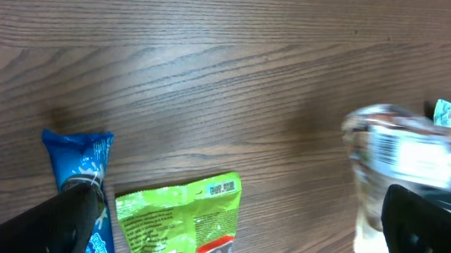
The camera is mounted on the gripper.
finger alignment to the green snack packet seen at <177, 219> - Left 0.06 m, down 0.18 m.
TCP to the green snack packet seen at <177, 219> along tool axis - 0.14 m.
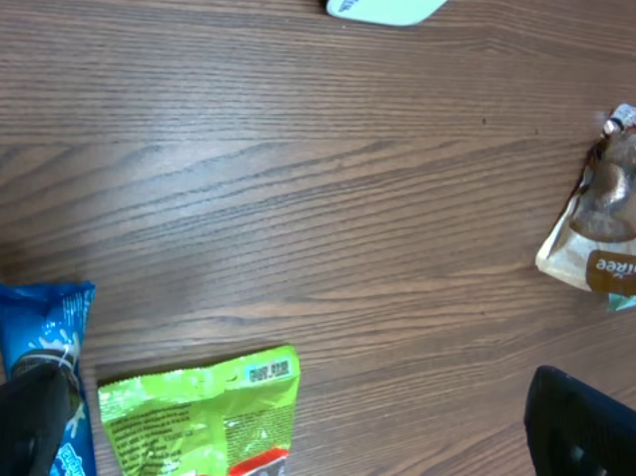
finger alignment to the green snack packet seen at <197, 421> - Left 0.06 m, down 0.17 m.
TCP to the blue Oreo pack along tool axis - 0.13 m.
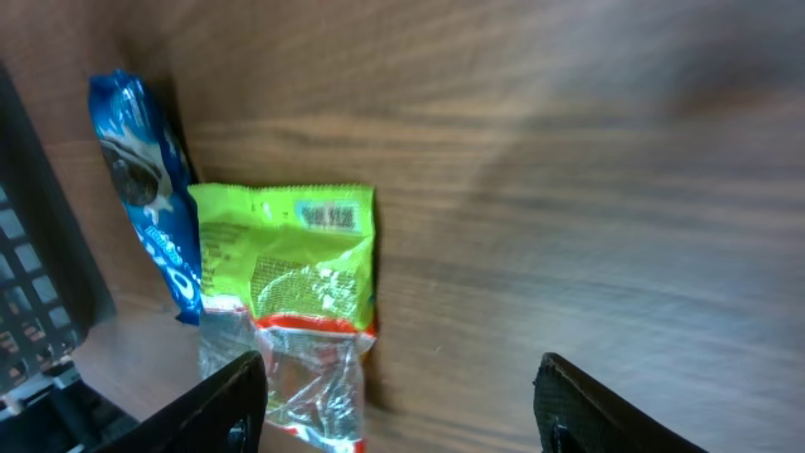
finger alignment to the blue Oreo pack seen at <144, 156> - Left 0.16 m, up 0.00 m.
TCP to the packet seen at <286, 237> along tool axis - 0.13 m.
